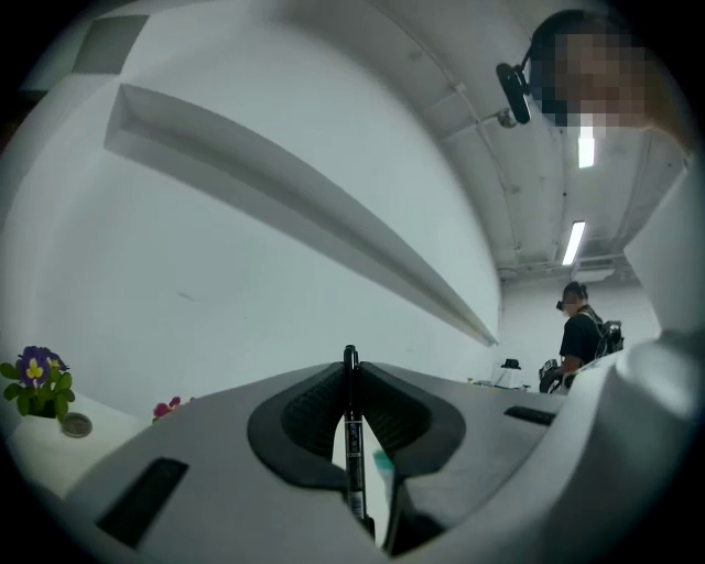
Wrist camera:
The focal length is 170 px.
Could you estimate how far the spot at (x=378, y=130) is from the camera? approximately 65.1 centimetres
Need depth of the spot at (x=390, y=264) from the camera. approximately 83.6 centimetres
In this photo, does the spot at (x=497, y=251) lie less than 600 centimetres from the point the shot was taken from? yes
